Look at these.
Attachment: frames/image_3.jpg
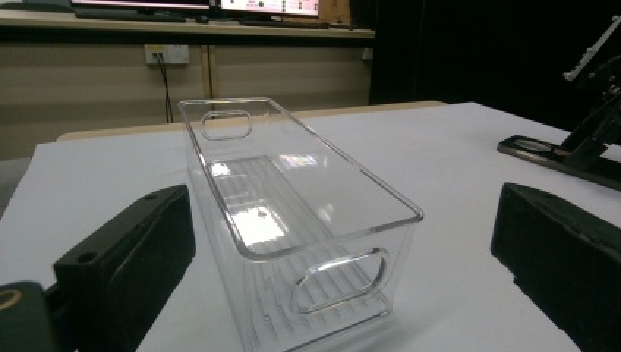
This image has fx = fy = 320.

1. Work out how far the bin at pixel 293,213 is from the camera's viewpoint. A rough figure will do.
Roughly 11 inches.
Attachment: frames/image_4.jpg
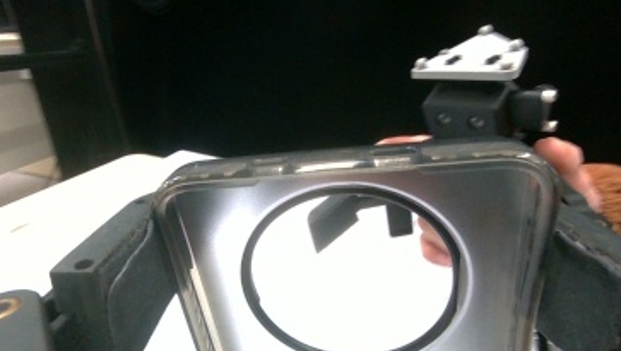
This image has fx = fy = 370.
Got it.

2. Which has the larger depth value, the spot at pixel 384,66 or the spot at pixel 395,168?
I'd go with the spot at pixel 384,66.
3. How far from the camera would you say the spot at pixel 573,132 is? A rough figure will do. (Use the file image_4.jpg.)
Somewhere near 42 inches.
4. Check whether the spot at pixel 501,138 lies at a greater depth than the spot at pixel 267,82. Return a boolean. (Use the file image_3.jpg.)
false
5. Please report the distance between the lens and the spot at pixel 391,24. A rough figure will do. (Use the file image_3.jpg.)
Depth: 58 inches.
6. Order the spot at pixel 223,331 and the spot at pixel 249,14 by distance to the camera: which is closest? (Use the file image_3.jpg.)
The spot at pixel 223,331 is the nearer one.
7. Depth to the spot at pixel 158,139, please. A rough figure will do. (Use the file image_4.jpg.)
It's roughly 63 inches from the lens.
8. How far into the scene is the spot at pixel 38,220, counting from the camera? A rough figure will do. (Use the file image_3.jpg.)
Approximately 10 inches.
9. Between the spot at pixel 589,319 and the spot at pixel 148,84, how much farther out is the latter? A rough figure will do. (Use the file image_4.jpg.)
57 inches, approximately.
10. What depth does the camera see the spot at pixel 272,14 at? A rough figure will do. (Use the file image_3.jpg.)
I'd estimate 72 inches.
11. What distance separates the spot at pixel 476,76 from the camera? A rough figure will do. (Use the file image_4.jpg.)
The spot at pixel 476,76 sits about 8 inches away.
